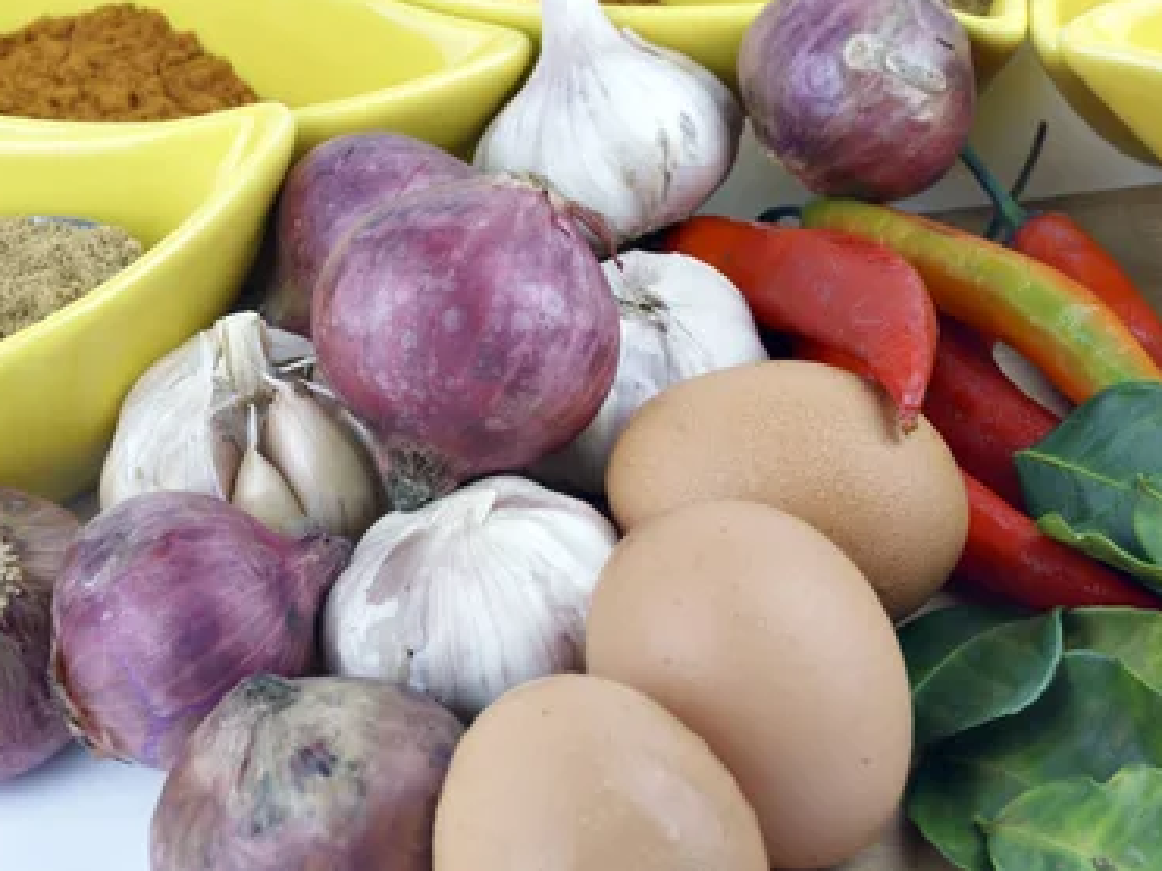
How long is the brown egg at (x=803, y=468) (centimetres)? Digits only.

5.6

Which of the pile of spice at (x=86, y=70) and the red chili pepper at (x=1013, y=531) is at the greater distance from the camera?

pile of spice

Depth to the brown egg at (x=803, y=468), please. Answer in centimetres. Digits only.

45.8

